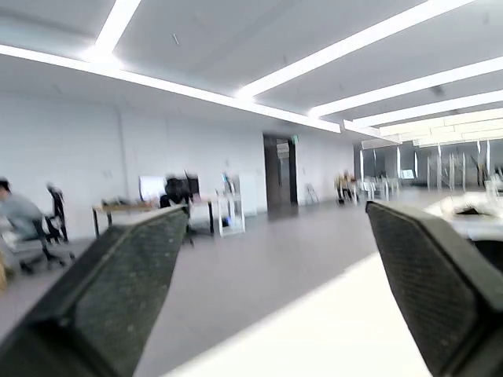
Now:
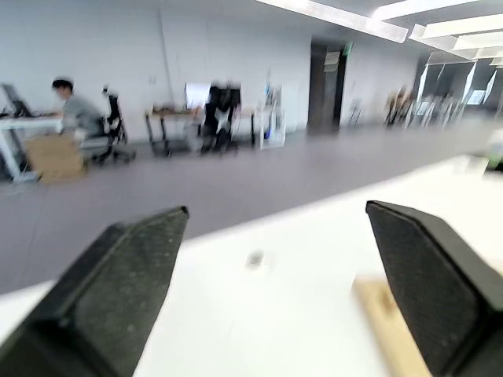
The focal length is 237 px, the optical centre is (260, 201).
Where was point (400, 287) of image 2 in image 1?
on the gripper
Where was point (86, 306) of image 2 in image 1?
on the gripper
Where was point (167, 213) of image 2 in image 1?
on the gripper
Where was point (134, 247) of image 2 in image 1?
on the gripper
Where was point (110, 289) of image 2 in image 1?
on the gripper
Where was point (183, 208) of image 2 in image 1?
on the gripper
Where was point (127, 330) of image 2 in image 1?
on the gripper
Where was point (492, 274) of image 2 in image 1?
on the gripper
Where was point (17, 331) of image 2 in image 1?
on the gripper
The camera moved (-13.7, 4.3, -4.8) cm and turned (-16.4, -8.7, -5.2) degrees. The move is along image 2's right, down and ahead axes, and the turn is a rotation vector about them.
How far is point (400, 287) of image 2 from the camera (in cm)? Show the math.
Match in image 1: it moves with the camera, so can't triangulate
Depth ≈ 7.6 cm
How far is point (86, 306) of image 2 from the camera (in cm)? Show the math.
Match in image 1: it moves with the camera, so can't triangulate
Depth ≈ 4.9 cm
